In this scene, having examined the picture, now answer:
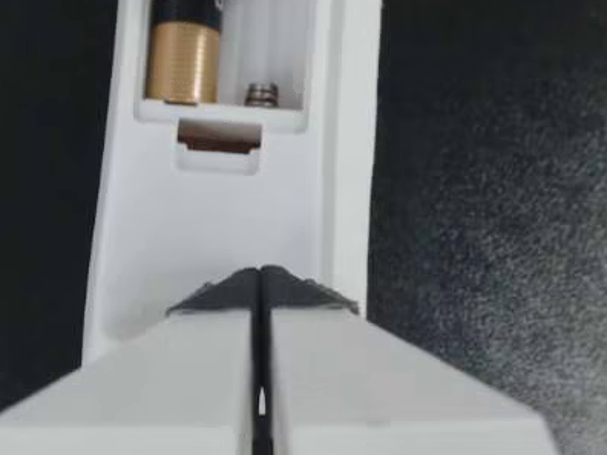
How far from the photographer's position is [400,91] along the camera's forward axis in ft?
0.675

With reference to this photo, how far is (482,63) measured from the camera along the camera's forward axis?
20.7 centimetres

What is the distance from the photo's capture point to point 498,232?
0.204m

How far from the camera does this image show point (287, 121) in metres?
0.179

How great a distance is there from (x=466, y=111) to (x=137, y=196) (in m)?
0.074

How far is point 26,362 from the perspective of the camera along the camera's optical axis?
0.195m

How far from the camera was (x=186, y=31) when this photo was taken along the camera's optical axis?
18.1cm

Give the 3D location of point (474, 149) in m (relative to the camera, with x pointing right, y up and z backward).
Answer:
(0.036, 0.016, -0.205)

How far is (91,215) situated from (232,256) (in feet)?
0.142

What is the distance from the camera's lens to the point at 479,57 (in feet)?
0.681

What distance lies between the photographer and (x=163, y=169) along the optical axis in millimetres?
174

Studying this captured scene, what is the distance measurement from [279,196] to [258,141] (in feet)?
0.045

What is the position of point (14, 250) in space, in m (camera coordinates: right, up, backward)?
(-0.059, -0.005, -0.198)

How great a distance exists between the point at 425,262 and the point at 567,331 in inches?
1.28

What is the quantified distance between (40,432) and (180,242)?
0.106 meters

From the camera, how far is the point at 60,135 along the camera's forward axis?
0.201m

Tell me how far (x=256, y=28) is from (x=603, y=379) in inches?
3.92

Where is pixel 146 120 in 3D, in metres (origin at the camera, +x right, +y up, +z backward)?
(-0.029, 0.020, -0.178)
